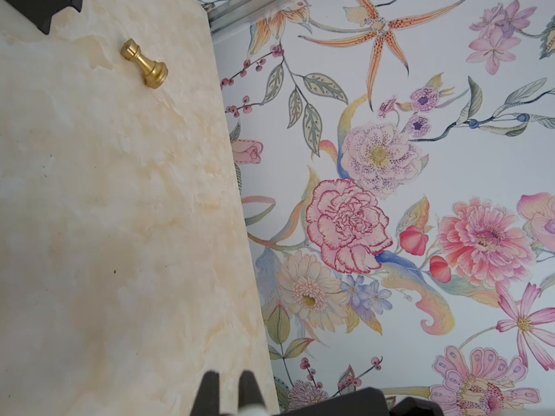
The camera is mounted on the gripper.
How far does point (320, 200) lie from the point of view of this shot? Use inches.
22.9 in
camera to point (212, 83) distance pls
Use inches.
20.3 in
What's the distance between point (320, 200) and point (212, 83)? Use inches.
10.5 in
In three-dimensional space, how far apart are point (347, 235) and point (19, 297)? Use inches.
19.1 in
